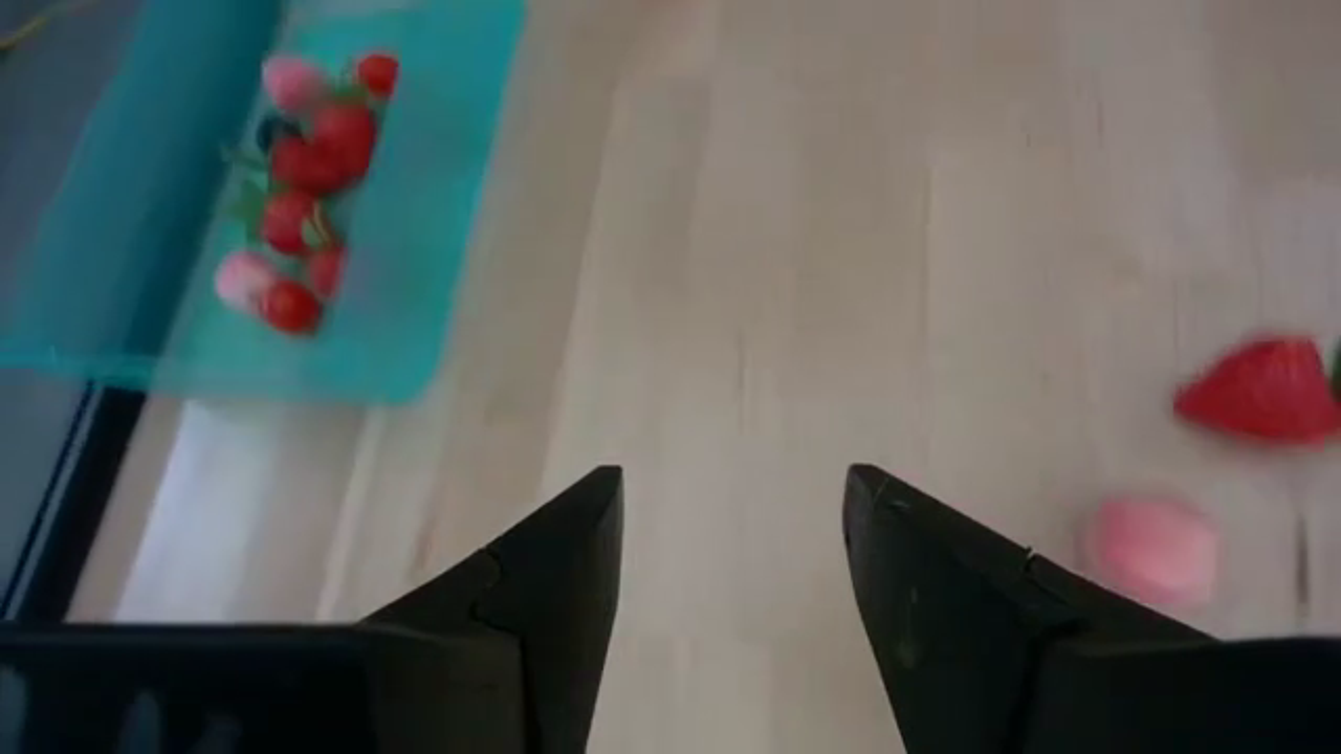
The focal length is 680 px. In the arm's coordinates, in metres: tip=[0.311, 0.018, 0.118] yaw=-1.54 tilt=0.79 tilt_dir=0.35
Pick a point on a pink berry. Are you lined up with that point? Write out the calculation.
Pink berry: at (1153, 547)
Going straight down, the gripper lands at: (821, 582)
Offset right in the picture ≈ 0.086 m
Offset up in the picture ≈ 0.003 m
Picture right, in the arm's axes = (cos(yaw), sin(yaw)) = (cos(-1.54), sin(-1.54)) = (0.031, -1.000)
Picture up, in the arm's axes = (-sin(yaw), cos(yaw)) = (1.000, 0.031)
Move = offset right · picture right + offset up · picture up = 0.086 · (0.031, -1.000) + 0.003 · (1.000, 0.031) = (0.006, -0.086) m
Goal = tip + move = (0.311, 0.018) + (0.006, -0.086) = (0.317, -0.068) m
Length of the move = √(0.006² + (-0.086)²) = 0.086 m
Lined up (within 0.02 m)? 0.086 ≥ 0.02, so no
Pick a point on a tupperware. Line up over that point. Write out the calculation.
Tupperware: at (420, 231)
Going straight down, the gripper lands at: (821, 582)
Offset right in the picture ≈ -0.149 m
Offset up in the picture ≈ 0.142 m
Picture right, in the arm's axes = (cos(yaw), sin(yaw)) = (cos(-1.54), sin(-1.54)) = (0.031, -1.000)
Picture up, in the arm's axes = (-sin(yaw), cos(yaw)) = (1.000, 0.031)
Move = offset right · picture right + offset up · picture up = -0.149 · (0.031, -1.000) + 0.142 · (1.000, 0.031) = (0.137, 0.153) m
Goal = tip + move = (0.311, 0.018) + (0.137, 0.153) = (0.448, 0.171) m
Length of the move = √(0.137² + 0.153²) = 0.205 m
Lined up to begin with (within 0.02 m)? 0.205 ≥ 0.02, so no
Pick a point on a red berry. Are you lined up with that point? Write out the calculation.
Red berry: at (1258, 392)
Going straight down, the gripper lands at: (821, 582)
Offset right in the picture ≈ 0.120 m
Offset up in the picture ≈ 0.042 m
Picture right, in the arm's axes = (cos(yaw), sin(yaw)) = (cos(-1.54), sin(-1.54)) = (0.031, -1.000)
Picture up, in the arm's axes = (-sin(yaw), cos(yaw)) = (1.000, 0.031)
Move = offset right · picture right + offset up · picture up = 0.120 · (0.031, -1.000) + 0.042 · (1.000, 0.031) = (0.046, -0.119) m
Goal = tip + move = (0.311, 0.018) + (0.046, -0.119) = (0.357, -0.101) m
Length of the move = √(0.046² + (-0.119)²) = 0.128 m
Lined up (within 0.02 m)? 0.128 ≥ 0.02, so no
